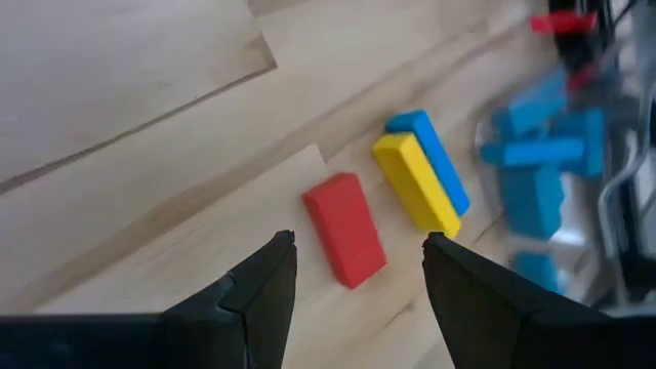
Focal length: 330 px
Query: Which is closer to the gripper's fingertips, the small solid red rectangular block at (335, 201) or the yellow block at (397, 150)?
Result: small solid red rectangular block
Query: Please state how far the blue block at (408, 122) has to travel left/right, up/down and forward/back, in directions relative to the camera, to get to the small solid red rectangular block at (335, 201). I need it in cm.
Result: left: 4.3; down: 4.6; back: 1.5
